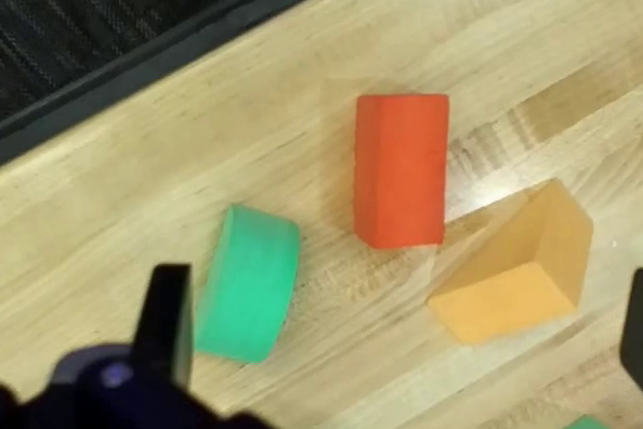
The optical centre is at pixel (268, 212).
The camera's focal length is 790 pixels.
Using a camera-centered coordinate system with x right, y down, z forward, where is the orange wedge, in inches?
(5.0, 1.4, 16.0)

